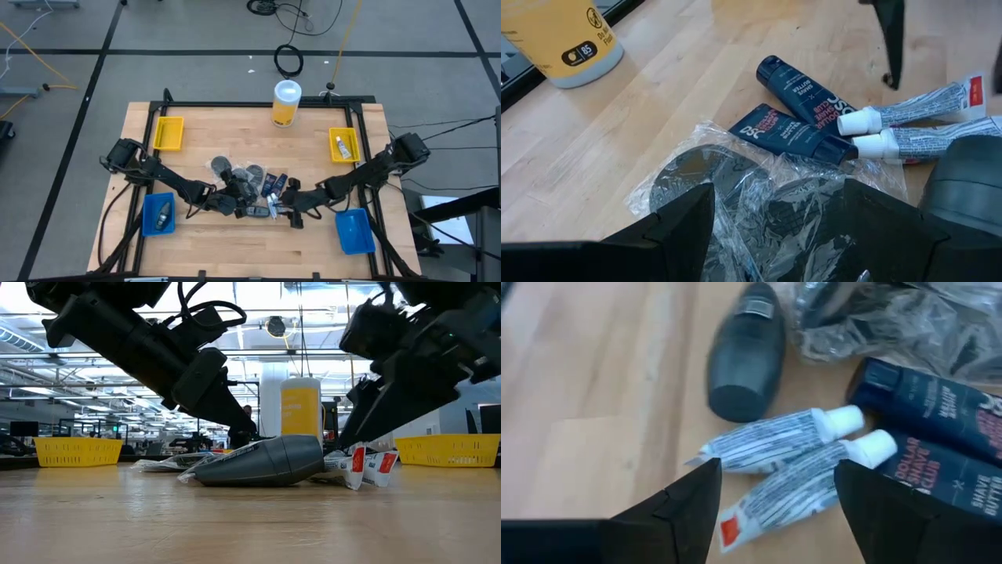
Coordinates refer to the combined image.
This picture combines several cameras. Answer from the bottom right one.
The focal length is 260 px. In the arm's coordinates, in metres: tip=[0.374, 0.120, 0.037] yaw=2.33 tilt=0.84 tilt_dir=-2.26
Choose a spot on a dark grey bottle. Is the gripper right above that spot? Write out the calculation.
Dark grey bottle: pixel (745, 352)
Going straight down, the gripper lands at: (778, 479)
Offset right in the picture ≈ -0.014 m
Offset up in the picture ≈ 0.062 m
Picture right, in the arm's axes = (cos(yaw), sin(yaw)) = (cos(2.33), sin(2.33)) = (-0.688, 0.725)
Picture up, in the arm's axes = (-sin(yaw), cos(yaw)) = (-0.725, -0.688)
Move = offset right · picture right + offset up · picture up = -0.014 · (-0.688, 0.725) + 0.062 · (-0.725, -0.688) = (-0.035, -0.053) m
New position = tip + move = (0.374, 0.120) + (-0.035, -0.053) = (0.339, 0.067) m
Length of the move = √((-0.035)² + (-0.053)²) = 0.064 m
Lined up (within 0.02 m)? 0.064 ≥ 0.02, so no
